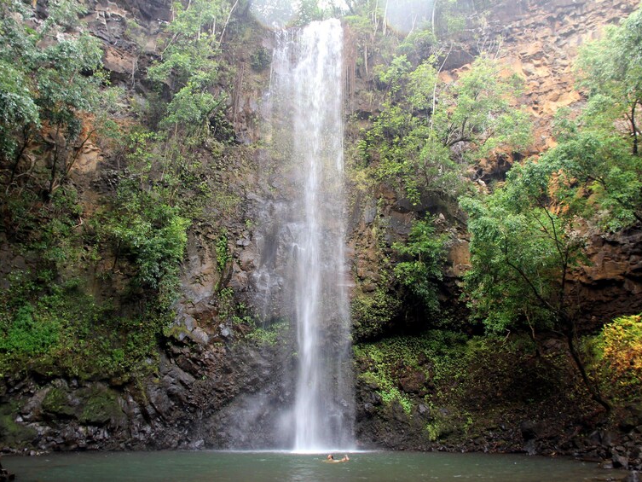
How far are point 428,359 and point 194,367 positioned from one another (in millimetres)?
8209

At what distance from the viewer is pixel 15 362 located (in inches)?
442

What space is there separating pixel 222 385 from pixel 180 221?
564 centimetres

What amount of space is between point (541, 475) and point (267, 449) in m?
8.01

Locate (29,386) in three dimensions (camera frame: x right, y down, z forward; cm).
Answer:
(-756, 379, 1122)

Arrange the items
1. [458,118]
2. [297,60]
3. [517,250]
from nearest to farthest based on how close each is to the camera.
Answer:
[517,250], [458,118], [297,60]

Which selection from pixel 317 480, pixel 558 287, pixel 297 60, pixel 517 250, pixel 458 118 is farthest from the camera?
pixel 297 60

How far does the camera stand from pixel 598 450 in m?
10.9

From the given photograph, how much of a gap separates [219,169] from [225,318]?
21.8 ft

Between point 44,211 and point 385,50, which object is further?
point 385,50

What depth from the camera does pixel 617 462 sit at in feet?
31.0

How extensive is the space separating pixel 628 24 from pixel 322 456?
1519cm

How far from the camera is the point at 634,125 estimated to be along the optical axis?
42.6 ft

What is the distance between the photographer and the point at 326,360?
15.3 meters

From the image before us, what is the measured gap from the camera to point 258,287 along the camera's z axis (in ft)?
52.3

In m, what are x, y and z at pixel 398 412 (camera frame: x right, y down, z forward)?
(2.58, 5.67, 13.99)

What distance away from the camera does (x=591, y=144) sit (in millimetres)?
10954

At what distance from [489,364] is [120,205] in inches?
559

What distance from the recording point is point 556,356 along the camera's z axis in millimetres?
13690

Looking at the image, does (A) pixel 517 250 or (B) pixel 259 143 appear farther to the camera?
(B) pixel 259 143

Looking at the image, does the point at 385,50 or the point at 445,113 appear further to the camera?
the point at 385,50

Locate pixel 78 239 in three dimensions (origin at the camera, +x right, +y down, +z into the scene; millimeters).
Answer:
(-7955, -57, 14170)

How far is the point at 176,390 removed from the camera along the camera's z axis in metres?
13.1
